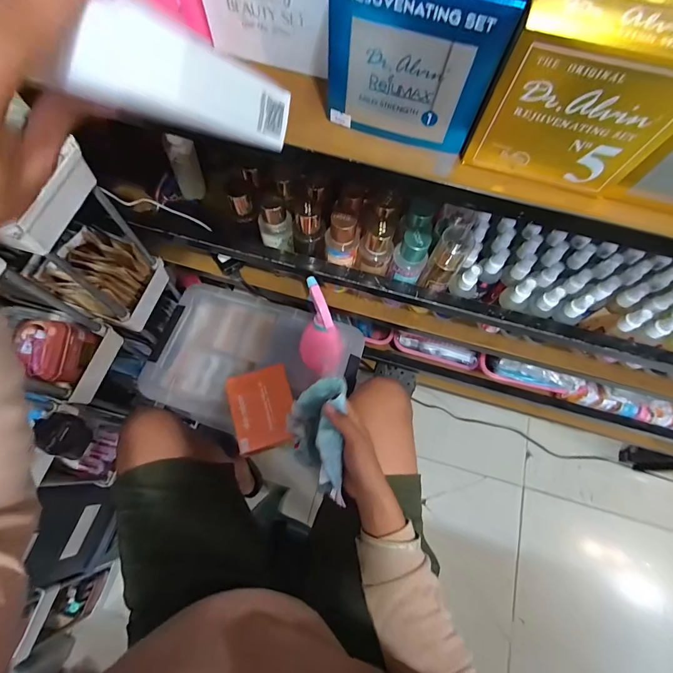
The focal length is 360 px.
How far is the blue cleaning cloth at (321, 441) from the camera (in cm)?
44.9
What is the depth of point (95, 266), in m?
0.542
